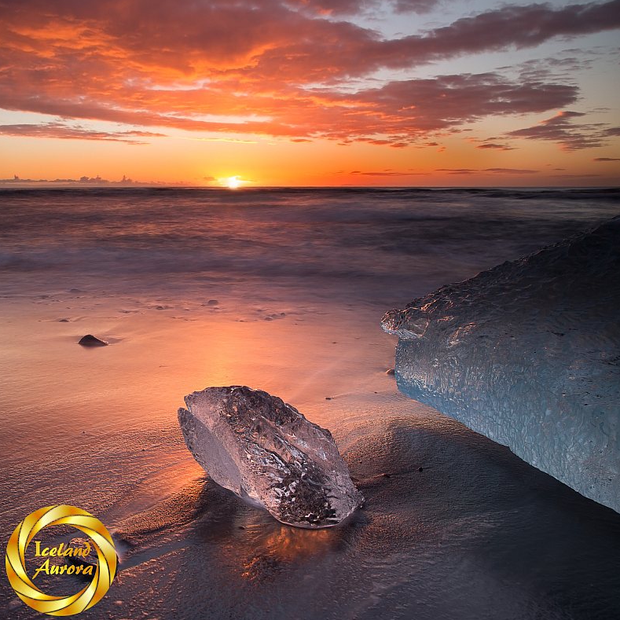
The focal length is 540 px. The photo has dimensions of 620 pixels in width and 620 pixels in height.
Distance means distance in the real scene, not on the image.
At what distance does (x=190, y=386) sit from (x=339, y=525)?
1581 millimetres

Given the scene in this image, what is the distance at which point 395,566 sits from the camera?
1.58 meters

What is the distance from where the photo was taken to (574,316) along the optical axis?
1817 millimetres

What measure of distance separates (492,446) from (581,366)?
30.1 inches

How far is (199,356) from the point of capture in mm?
3737

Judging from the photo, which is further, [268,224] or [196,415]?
[268,224]

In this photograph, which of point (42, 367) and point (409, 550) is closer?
point (409, 550)

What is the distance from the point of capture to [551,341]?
70.3 inches

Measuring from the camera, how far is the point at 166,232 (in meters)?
15.3

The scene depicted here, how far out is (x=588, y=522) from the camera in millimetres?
1805

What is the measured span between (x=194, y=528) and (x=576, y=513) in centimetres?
130

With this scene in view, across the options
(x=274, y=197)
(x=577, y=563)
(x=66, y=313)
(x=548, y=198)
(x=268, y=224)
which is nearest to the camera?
(x=577, y=563)

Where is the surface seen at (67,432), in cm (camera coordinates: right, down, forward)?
(-110, 55, 243)

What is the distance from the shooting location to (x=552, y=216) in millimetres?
21333

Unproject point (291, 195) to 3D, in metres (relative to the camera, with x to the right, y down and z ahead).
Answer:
(-1.74, -11.07, 51.71)

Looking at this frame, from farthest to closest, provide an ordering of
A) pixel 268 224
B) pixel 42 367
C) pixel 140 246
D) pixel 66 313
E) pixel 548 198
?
pixel 548 198 → pixel 268 224 → pixel 140 246 → pixel 66 313 → pixel 42 367

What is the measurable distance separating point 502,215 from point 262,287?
1683 cm

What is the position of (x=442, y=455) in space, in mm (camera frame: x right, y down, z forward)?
(555, 611, 2256)

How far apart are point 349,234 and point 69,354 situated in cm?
1311

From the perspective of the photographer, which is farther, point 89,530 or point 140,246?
point 140,246

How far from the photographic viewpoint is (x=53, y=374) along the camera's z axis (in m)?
3.23

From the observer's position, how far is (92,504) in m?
1.86

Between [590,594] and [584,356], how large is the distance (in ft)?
2.25
